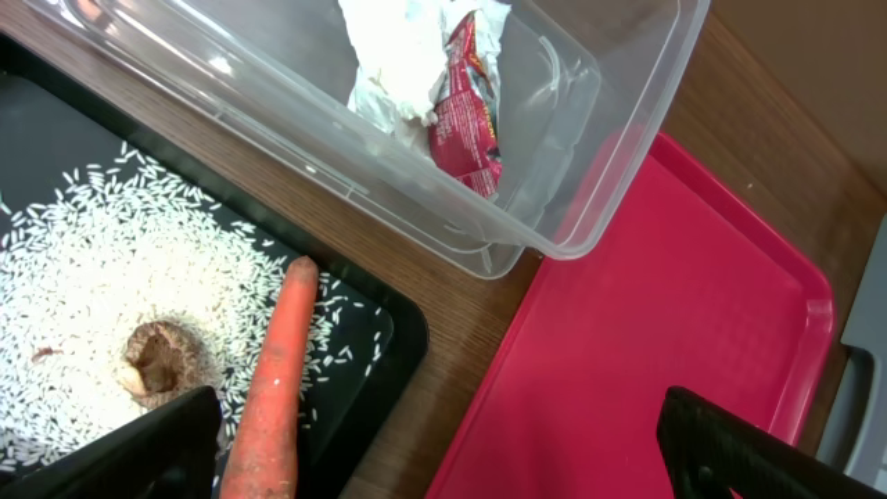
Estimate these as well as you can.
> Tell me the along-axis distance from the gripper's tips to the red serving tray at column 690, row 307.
24.2 centimetres
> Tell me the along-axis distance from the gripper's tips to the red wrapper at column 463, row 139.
17.9 centimetres
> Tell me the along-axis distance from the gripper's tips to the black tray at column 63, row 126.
16.1 centimetres
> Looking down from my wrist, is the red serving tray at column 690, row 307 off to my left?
no
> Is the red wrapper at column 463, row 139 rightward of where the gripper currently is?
yes
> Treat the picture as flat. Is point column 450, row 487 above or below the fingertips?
below
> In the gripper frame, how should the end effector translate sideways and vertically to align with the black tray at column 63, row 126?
left 19.5 centimetres, then up 2.9 centimetres
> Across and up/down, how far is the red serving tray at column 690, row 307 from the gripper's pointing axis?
right 20.4 centimetres, then down 13.2 centimetres
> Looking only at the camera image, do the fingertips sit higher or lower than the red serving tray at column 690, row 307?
lower
